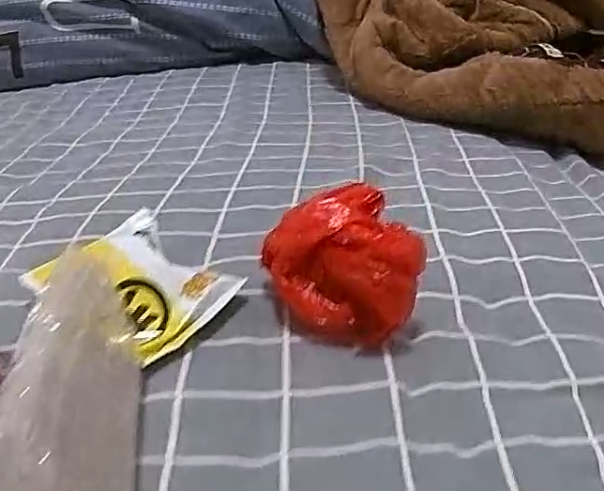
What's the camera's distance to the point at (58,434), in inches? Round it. 7 in
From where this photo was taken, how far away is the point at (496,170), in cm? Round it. 50 cm
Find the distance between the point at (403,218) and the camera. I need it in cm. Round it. 41 cm
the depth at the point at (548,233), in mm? 392 mm
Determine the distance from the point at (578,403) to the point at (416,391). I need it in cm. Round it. 8 cm
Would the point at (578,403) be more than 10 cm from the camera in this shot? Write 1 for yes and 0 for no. 1
